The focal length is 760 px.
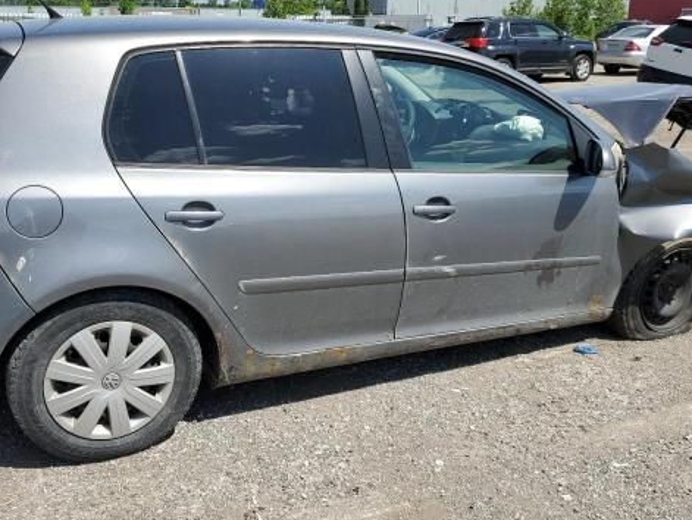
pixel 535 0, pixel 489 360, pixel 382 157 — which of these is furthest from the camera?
pixel 535 0

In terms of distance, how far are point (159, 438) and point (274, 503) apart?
23.0 inches

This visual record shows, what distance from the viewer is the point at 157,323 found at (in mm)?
2868

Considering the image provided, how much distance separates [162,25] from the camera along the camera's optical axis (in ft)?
9.82

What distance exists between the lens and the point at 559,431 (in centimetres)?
336

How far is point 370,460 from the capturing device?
3.07 m

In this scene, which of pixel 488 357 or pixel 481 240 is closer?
pixel 481 240

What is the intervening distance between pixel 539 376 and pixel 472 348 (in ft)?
1.37

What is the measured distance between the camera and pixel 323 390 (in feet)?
11.9

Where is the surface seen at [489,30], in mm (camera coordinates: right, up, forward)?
(3698, 5925, 19606)

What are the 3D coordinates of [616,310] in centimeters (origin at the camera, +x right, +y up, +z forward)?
(145, -27, 416)

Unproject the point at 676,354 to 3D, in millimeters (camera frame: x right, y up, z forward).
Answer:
(1765, -506, 4156)

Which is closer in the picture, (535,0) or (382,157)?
(382,157)

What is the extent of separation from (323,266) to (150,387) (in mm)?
841

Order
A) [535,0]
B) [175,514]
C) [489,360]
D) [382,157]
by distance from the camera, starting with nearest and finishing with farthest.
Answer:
[175,514] < [382,157] < [489,360] < [535,0]

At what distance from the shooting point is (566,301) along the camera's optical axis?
3.86 metres

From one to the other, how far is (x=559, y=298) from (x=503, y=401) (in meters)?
0.62

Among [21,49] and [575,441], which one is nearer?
[21,49]

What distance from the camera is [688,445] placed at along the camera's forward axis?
3.29 metres

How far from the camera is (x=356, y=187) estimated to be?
311cm

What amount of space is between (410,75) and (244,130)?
35.2 inches

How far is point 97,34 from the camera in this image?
280cm

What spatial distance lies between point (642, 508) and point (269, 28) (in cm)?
239
